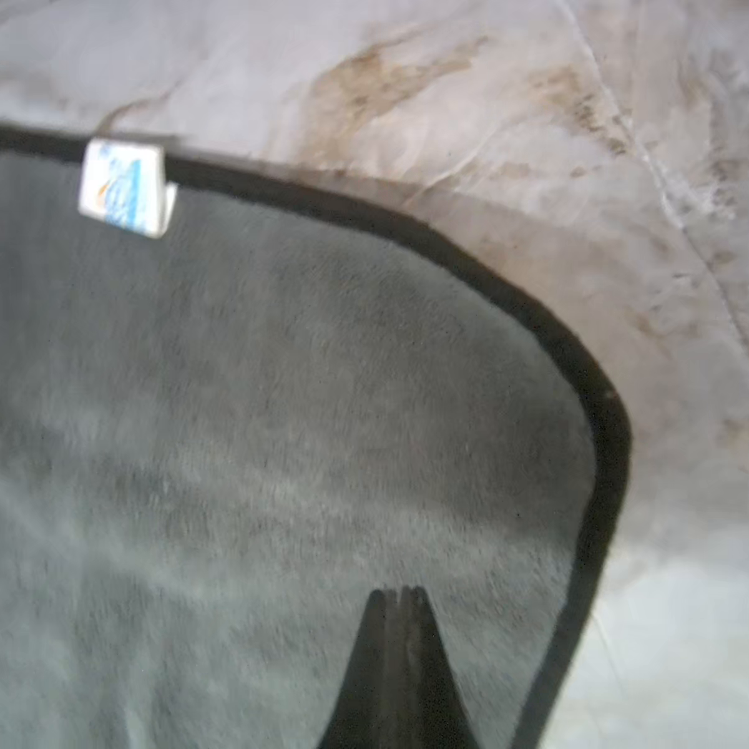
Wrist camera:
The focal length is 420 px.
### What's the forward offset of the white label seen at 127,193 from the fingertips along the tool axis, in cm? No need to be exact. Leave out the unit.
9

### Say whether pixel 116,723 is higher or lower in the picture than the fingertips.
lower

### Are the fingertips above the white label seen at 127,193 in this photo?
no

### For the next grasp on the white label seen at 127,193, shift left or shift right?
left

